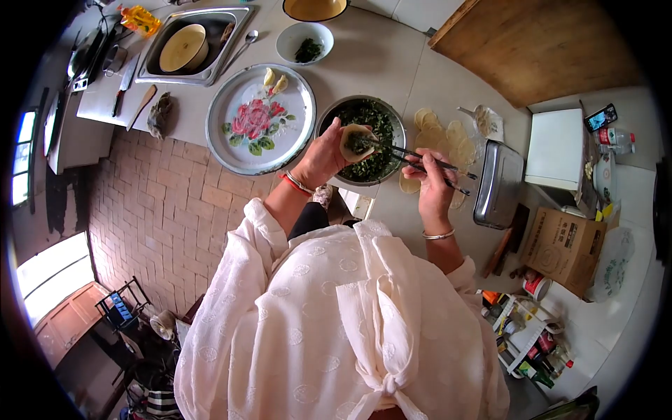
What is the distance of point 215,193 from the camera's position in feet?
4.144

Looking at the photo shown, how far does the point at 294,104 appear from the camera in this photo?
51.8cm

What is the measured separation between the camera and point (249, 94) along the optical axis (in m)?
0.501

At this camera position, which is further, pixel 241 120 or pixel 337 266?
pixel 241 120

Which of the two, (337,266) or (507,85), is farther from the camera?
(507,85)

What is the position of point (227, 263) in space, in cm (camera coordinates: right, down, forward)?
(-18.9, 8.6, 31.0)

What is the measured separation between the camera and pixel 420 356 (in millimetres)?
169

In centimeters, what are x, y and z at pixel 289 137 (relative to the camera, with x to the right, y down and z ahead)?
(-13.9, -19.4, 53.5)

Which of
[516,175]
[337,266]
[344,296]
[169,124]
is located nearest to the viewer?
[344,296]

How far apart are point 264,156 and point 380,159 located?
1.010ft

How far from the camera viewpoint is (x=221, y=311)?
0.189m

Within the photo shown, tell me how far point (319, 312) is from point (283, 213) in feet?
0.694

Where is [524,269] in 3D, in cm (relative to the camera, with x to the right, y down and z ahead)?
(82.4, 26.1, 68.5)

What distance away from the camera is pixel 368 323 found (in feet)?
0.588

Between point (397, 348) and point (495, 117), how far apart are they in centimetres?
75.7

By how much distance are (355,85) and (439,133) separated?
0.279m

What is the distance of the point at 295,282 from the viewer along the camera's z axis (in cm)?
21.7

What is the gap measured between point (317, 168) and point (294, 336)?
27.2 centimetres

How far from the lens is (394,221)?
59.6 cm

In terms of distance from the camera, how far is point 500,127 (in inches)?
22.36

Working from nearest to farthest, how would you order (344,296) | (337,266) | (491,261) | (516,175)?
(344,296) < (337,266) < (516,175) < (491,261)

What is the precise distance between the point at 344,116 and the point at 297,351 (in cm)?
48.7
